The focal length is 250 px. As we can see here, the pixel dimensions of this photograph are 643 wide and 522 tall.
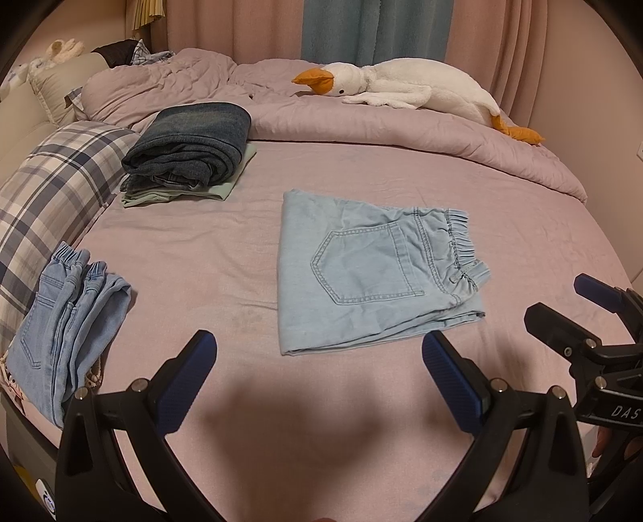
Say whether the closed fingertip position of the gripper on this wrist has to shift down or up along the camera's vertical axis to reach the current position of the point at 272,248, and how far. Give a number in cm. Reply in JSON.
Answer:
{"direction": "up", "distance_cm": 5.2}

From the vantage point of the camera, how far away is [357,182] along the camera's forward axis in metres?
0.391

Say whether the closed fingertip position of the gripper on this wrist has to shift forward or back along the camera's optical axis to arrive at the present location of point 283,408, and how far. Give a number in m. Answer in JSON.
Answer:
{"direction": "forward", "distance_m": 0.046}

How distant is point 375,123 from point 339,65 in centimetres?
28.5

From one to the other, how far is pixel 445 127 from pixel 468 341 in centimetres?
49.7

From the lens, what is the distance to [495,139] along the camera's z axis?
47.2 cm

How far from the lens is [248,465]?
0.458 feet

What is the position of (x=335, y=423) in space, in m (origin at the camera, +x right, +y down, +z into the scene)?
(0.012, 0.132, 0.170)

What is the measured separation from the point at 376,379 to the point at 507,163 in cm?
62.7

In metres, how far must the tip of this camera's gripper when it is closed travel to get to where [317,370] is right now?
0.092

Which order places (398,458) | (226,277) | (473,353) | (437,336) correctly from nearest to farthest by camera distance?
(437,336) → (398,458) → (473,353) → (226,277)

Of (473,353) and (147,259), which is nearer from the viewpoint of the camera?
(473,353)

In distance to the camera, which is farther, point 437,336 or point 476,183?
point 476,183

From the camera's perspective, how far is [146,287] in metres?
0.242

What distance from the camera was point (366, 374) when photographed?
19.9cm

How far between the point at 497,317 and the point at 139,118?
0.879m

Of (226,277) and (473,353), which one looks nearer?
(473,353)

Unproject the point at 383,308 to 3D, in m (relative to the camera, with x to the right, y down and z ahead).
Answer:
(0.058, 0.043, 0.222)

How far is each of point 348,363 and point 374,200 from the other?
25.1cm

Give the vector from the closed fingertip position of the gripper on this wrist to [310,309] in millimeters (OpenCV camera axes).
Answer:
(-10, 9, 95)

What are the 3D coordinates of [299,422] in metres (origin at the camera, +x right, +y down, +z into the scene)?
(-0.018, 0.131, 0.169)

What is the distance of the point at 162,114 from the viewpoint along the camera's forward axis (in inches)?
13.65

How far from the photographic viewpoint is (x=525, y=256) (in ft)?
0.988

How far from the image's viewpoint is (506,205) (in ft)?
1.266

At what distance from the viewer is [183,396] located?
73mm

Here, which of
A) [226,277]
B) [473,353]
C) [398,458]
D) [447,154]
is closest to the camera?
[398,458]

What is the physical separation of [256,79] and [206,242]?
2.488ft
